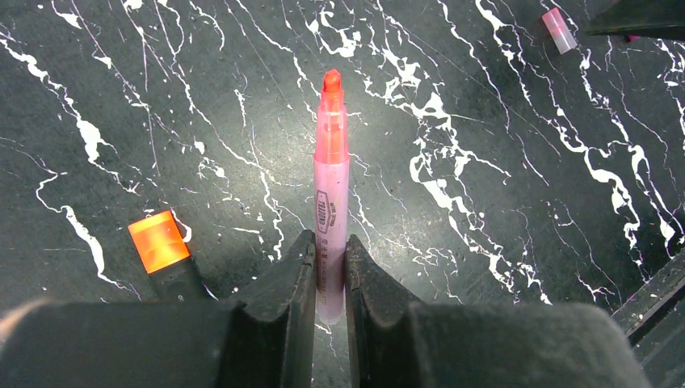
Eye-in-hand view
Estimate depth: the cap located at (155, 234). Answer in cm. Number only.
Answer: 21.8
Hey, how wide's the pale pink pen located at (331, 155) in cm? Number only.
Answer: 1.0
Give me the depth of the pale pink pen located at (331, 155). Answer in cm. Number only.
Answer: 10.2
